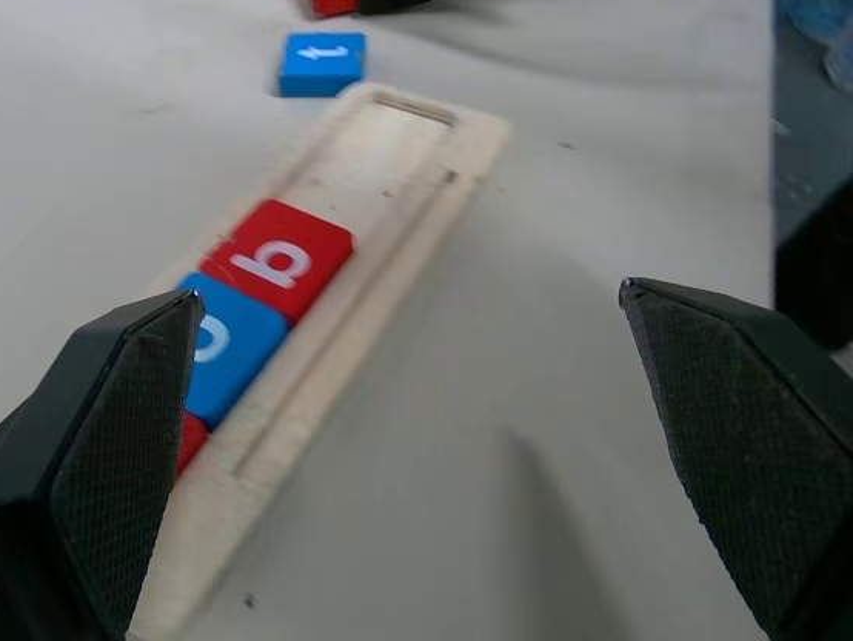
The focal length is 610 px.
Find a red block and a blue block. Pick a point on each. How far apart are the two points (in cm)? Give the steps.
Red block: pixel (284, 255), depth: about 15.6 cm
Blue block: pixel (324, 62), depth: about 21.7 cm
Difference across the image: about 7.1 cm
Depth difference = 21.7 - 15.6 = 6.1 cm
Straight-line distance = sqrt(difference across the image^2 + depth difference^2) = sqrt(7.1^2 + 6.1^2) = 9.4 cm
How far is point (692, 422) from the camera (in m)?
0.08
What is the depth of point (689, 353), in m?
0.08
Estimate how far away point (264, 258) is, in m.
0.16
